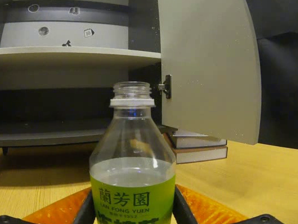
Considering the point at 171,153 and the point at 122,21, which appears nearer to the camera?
the point at 171,153

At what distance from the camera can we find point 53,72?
502 mm

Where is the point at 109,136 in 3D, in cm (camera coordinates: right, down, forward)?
(-2.6, 1.8, 11.4)

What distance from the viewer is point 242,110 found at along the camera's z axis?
24.8cm

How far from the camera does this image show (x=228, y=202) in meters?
0.283

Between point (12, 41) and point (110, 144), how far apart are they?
61.4 cm

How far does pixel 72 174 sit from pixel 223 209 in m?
0.399

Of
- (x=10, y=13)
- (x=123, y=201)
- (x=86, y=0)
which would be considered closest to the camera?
(x=123, y=201)

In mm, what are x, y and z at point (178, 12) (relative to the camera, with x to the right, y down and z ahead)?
(73, -259, 348)

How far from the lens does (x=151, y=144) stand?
0.112m

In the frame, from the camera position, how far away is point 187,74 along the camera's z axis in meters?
0.350

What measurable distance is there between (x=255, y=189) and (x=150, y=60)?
0.430 m

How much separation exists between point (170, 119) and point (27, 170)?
1.313 feet

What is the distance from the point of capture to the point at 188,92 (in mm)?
351

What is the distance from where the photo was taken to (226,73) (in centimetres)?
26.7

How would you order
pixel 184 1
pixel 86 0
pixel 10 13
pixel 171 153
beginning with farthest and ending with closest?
pixel 86 0
pixel 10 13
pixel 184 1
pixel 171 153

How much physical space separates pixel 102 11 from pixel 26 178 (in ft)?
2.262

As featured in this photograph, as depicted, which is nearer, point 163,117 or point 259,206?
point 259,206

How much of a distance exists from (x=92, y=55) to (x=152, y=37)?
0.681ft

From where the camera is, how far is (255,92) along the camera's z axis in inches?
8.88

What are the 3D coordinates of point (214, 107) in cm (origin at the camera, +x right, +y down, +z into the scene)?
(11.5, -0.8, 29.6)

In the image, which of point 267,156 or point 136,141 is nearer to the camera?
point 136,141

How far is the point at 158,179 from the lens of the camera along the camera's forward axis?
0.102 metres
